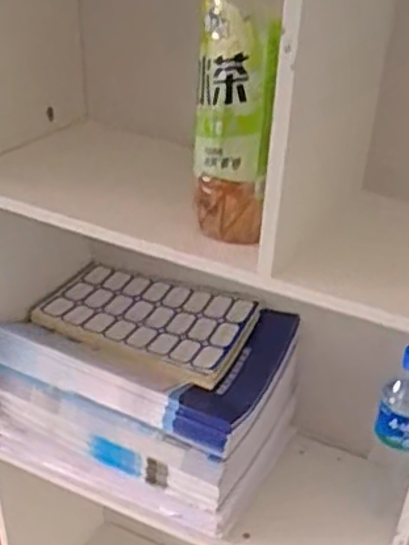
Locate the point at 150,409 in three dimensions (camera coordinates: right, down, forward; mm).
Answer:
(-55, 140, 736)

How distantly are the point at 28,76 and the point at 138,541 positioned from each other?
30.29 inches

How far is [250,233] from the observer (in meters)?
0.62

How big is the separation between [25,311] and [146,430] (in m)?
0.23

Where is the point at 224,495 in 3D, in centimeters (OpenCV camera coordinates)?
(2.1, 23.5, 74.1)

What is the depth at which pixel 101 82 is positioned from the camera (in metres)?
1.24

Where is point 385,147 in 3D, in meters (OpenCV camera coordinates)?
(0.175, -0.115, 0.731)

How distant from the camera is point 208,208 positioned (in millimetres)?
621

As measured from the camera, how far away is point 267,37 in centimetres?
54.0

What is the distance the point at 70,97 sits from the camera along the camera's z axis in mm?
1295

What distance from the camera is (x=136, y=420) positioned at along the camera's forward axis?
748 millimetres

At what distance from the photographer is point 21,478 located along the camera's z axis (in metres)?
1.11

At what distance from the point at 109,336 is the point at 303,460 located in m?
0.28

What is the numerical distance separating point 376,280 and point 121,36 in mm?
700

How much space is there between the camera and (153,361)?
2.631ft

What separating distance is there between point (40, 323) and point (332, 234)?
358mm

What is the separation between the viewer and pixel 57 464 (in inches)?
32.47
